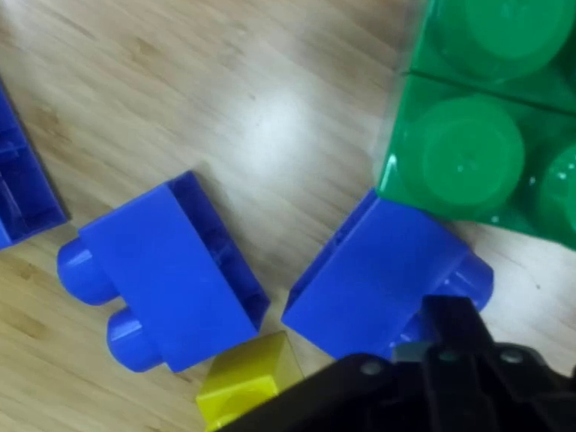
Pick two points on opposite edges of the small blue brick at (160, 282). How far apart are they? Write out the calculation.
Actual size: about 6.2 cm
Endpoints: (116, 209), (206, 358)
Apparent size = sqrt((206 - 116)^2 + (358 - 209)^2) = 174 px
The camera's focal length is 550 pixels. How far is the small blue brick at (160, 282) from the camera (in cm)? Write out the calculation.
Depth = focal length * actual size / apparent size = 550 * 6.2 / 174 = 19.6 cm
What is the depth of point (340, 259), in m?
0.186
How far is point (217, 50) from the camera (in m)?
0.199
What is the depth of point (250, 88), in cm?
20.3
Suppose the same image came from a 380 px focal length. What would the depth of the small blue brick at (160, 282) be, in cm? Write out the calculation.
Depth = focal length * actual size / apparent size = 380 * 6.2 / 174 = 13.5 cm
